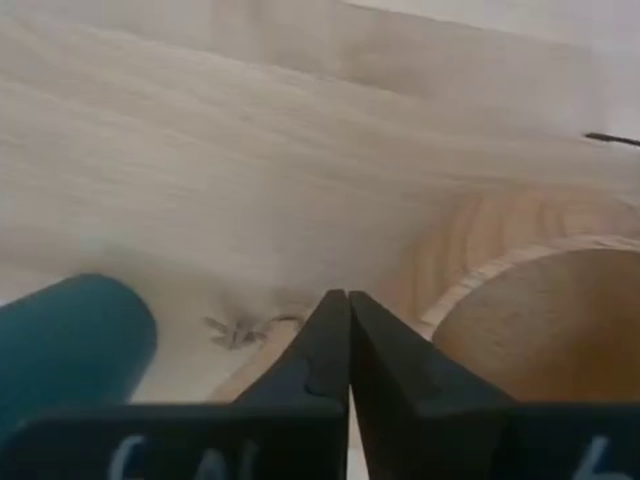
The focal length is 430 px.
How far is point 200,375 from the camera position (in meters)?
0.20

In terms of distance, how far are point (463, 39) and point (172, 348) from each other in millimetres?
191

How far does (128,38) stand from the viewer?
6.33 inches

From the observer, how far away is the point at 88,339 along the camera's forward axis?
0.15 metres

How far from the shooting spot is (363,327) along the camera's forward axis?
81mm

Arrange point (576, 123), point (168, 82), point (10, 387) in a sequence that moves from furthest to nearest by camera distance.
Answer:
1. point (576, 123)
2. point (168, 82)
3. point (10, 387)

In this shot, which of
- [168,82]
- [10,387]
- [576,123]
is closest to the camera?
[10,387]

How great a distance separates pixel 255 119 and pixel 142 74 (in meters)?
0.05

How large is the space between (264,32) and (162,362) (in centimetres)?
16.0

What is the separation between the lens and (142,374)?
0.595 feet

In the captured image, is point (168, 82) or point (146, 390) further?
point (146, 390)

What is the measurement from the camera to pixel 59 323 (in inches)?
5.91

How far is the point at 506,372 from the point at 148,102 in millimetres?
175

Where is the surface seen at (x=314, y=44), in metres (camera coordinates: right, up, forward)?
(-0.003, 0.088, 0.195)

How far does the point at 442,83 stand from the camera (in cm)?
19.4

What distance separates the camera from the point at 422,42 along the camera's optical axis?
0.19 m

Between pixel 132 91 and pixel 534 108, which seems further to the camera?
pixel 534 108

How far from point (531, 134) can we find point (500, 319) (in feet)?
0.23

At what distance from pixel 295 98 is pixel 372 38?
0.06m

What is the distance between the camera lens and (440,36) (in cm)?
18.8

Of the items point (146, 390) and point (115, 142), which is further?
point (146, 390)

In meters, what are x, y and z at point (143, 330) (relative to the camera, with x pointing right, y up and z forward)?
(-0.076, -0.039, 0.184)

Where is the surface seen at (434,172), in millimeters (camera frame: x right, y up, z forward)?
(43, 25, 163)
